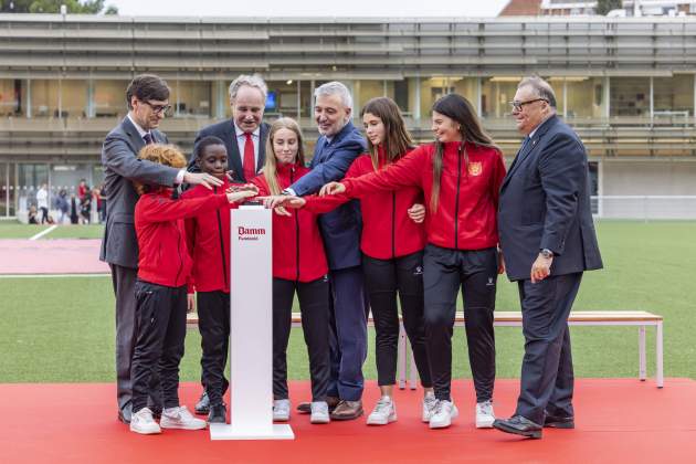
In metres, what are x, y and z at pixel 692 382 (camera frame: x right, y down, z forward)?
(2.68, 1.17, 9.13)

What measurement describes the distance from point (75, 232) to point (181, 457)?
3360 centimetres

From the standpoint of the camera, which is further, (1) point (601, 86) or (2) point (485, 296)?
(1) point (601, 86)

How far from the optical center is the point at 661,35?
60719 mm

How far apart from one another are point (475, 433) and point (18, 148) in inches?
2105

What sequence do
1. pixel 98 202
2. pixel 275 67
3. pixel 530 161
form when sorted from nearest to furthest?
pixel 530 161 < pixel 98 202 < pixel 275 67

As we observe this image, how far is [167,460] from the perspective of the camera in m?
6.29

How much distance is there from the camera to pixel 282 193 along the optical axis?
290 inches

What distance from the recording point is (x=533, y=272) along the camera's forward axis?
6.88 meters

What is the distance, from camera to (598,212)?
168ft

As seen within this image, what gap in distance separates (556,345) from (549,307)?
0.76 ft

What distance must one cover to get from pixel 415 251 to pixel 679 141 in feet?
182

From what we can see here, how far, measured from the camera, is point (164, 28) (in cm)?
5988

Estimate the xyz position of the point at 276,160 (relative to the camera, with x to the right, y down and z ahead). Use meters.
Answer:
(-0.46, -0.46, 7.53)

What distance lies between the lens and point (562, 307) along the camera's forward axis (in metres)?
7.05

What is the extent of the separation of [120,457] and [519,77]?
55720 mm

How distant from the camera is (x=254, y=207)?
6910 millimetres

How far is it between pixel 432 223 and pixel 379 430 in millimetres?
1316

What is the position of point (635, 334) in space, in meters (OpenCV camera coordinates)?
(3.15, 1.12, 12.83)

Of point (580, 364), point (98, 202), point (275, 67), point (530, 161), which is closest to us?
point (530, 161)

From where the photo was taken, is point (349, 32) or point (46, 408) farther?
point (349, 32)

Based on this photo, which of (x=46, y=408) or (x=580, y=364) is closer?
(x=46, y=408)

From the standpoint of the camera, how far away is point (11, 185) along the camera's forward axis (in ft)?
189
